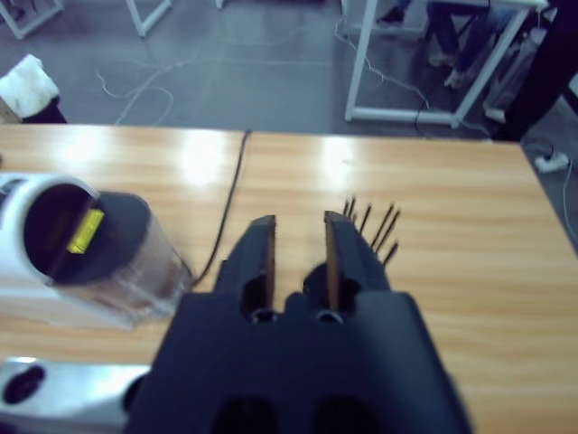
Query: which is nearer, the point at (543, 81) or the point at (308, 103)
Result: The point at (543, 81).
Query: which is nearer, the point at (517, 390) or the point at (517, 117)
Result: The point at (517, 390).
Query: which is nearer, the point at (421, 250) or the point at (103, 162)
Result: The point at (421, 250).
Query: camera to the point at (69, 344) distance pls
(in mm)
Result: 352 mm.
